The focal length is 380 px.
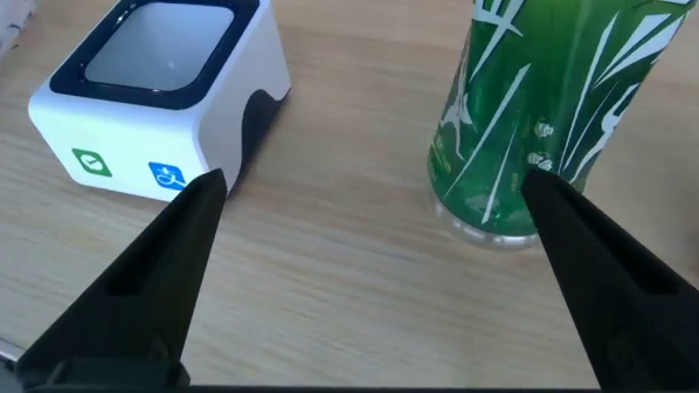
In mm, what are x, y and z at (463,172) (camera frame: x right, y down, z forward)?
(49, -10, 164)

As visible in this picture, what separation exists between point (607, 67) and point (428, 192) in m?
0.111

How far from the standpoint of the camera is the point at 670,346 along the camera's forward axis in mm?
65

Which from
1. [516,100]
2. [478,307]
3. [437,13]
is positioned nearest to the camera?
[516,100]

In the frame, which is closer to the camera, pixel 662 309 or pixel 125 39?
pixel 662 309

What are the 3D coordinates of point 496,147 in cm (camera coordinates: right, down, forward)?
(5.7, -1.9, 14.7)

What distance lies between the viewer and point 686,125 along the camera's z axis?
0.236 m

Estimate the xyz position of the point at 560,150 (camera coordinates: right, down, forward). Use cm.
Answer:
(7.7, -1.7, 13.9)

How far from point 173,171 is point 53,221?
0.089m

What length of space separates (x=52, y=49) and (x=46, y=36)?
0.023m

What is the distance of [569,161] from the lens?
144mm

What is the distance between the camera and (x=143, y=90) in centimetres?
18.0

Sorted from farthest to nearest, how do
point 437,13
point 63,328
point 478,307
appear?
point 437,13, point 478,307, point 63,328

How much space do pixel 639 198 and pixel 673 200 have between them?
1.7 cm

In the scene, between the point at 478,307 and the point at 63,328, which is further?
the point at 478,307

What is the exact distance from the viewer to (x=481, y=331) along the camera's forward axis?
16.8 cm

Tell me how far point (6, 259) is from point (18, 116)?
0.121m

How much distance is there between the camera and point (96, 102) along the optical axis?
177 mm

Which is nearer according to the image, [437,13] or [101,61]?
[101,61]

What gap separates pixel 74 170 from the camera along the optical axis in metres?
0.207

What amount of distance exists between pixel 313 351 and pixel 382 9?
28.8 centimetres

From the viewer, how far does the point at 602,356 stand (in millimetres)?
83

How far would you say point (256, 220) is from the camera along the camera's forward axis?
0.206 metres
